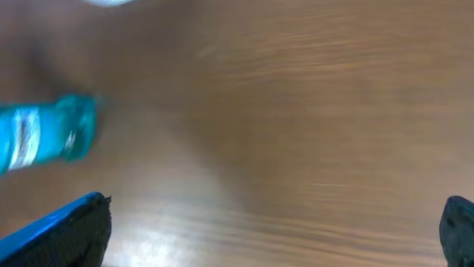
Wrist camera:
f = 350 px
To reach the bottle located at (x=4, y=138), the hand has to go left.
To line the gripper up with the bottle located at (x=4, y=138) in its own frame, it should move 10.9 in to the left and 4.8 in down.
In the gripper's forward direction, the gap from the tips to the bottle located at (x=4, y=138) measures 8.7 in.
